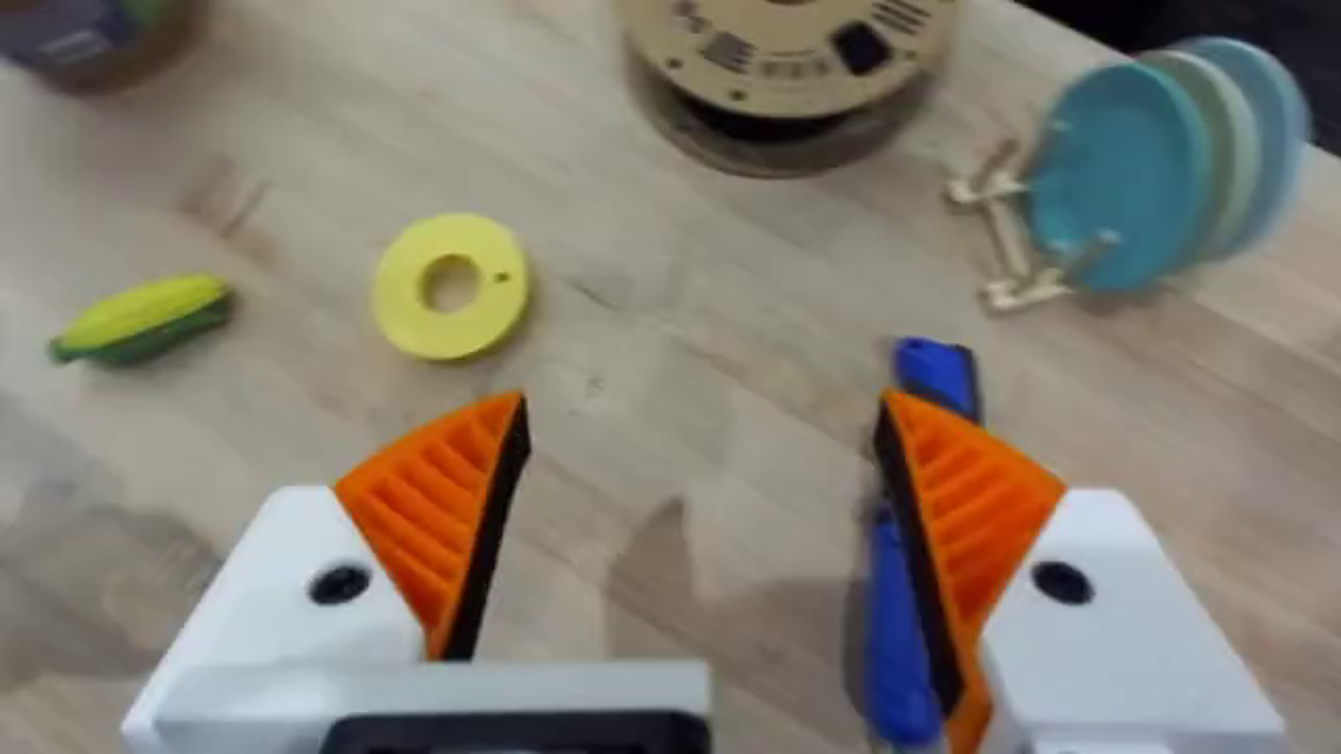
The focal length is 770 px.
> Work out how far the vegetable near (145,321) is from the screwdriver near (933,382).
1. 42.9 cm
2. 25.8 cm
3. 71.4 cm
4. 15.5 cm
1. 42.9 cm
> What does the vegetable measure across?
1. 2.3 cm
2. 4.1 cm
2. 4.1 cm
